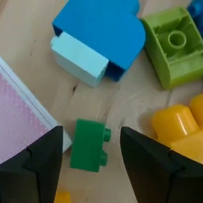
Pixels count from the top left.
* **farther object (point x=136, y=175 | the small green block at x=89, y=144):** the small green block at x=89, y=144
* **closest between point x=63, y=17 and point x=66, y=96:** point x=63, y=17
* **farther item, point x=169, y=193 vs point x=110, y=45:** point x=110, y=45
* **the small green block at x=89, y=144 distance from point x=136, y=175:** 4.0 cm
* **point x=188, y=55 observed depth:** 14.3 cm
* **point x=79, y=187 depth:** 14.0 cm
